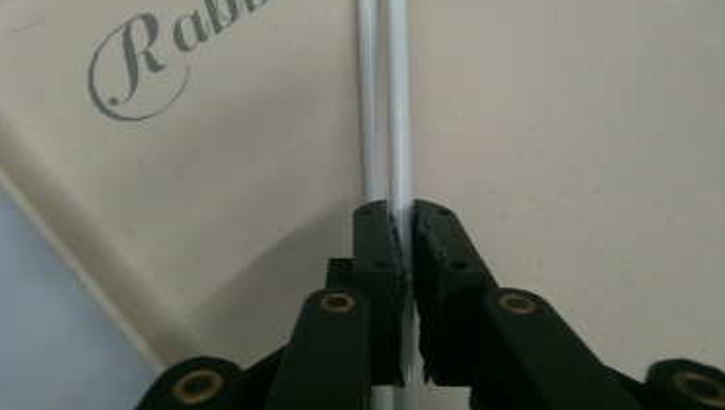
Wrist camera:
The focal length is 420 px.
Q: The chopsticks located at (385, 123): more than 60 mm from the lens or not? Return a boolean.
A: true
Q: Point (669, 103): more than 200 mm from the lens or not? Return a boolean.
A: false
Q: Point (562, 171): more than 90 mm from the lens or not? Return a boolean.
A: true
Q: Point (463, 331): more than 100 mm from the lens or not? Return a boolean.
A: false
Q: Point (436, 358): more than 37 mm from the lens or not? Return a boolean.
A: true
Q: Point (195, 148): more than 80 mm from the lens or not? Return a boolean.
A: true
